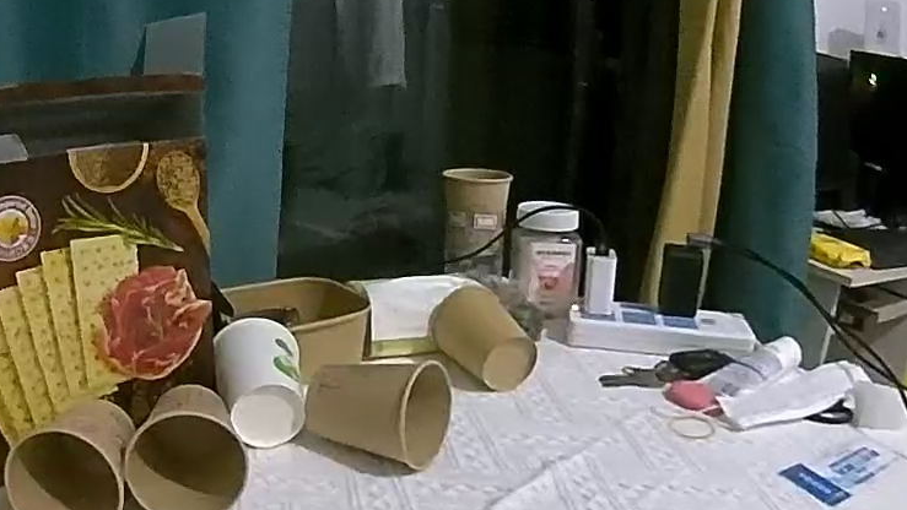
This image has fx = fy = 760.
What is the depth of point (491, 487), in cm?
49.0
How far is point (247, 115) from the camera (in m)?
0.612
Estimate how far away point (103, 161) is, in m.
0.458
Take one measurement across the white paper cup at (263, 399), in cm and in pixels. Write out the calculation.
Real size ≈ 10.0 cm
Endpoints: (251, 318), (270, 447)
Size in pixels = √((270 - 251)² + (447 - 318)²) = 130 px
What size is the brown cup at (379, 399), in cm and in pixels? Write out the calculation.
Real size ≈ 10.2 cm
Endpoints: (314, 377), (449, 423)
Size in pixels = √((449 - 314)² + (423 - 377)²) = 143 px
